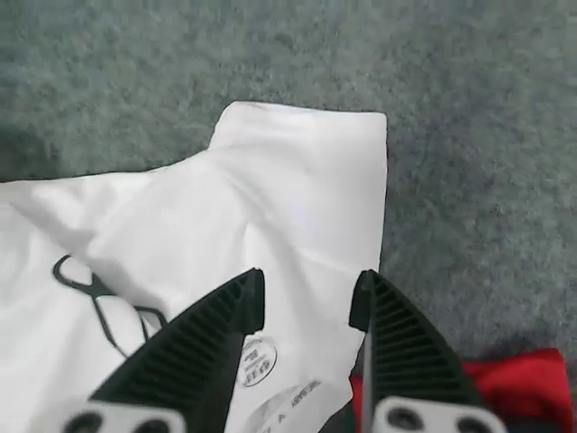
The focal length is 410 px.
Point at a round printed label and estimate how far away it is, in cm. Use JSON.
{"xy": [257, 363], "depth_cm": 25.1}
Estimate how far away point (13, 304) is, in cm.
23.0
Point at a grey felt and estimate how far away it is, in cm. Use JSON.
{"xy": [121, 85], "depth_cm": 23.9}
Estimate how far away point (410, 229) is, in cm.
26.5
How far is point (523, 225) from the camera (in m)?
0.276
